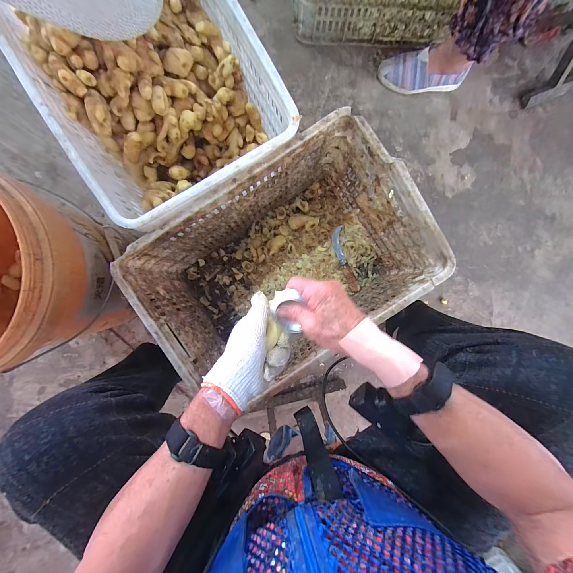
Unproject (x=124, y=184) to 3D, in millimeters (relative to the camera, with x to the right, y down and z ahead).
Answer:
(-346, -219, 525)

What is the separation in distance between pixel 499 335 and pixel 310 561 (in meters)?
0.33

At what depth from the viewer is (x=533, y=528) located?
20.5 centimetres

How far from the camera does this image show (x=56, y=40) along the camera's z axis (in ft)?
1.38

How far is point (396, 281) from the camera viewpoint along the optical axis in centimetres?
56.0

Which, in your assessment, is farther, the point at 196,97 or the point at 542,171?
the point at 542,171

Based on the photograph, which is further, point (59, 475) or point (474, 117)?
point (474, 117)

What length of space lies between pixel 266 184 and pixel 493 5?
1.717ft

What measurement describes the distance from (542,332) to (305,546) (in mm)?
944

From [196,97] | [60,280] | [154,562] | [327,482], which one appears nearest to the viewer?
[154,562]

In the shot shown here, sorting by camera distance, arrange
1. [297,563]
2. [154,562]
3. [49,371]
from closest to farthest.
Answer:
[297,563]
[154,562]
[49,371]

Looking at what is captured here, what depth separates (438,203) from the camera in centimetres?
71.7

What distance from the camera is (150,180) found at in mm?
570

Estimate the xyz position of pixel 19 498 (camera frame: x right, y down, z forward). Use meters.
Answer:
(-0.248, 0.197, 0.228)

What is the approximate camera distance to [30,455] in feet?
0.75

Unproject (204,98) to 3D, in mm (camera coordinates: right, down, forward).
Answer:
(-176, -401, 522)

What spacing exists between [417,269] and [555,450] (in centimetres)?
34.3

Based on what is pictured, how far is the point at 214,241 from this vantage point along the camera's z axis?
615 millimetres

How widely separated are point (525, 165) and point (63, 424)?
45.74 inches

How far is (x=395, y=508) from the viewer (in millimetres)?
240

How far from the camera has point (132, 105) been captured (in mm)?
485

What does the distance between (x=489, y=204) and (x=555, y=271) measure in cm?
30.5

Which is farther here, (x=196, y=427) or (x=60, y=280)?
(x=60, y=280)
